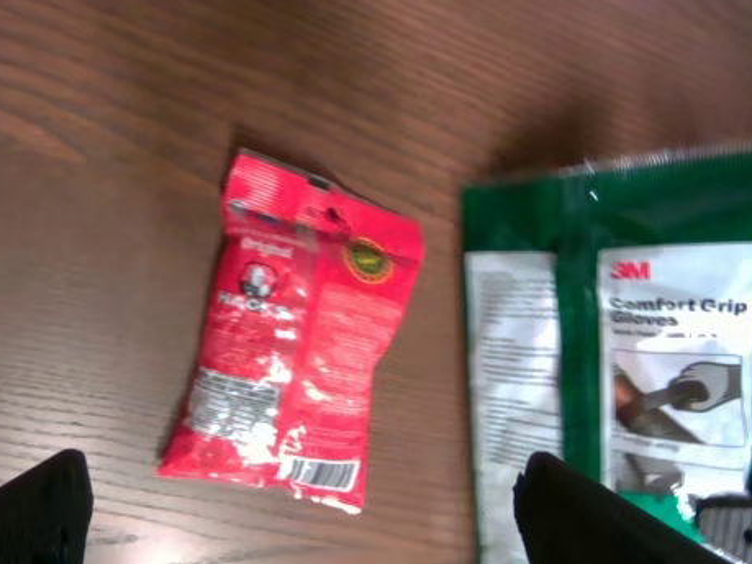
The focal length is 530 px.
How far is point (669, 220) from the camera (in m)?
0.235
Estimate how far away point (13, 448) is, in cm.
25.9
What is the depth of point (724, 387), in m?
0.225
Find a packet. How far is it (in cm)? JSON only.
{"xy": [323, 253], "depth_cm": 26.5}
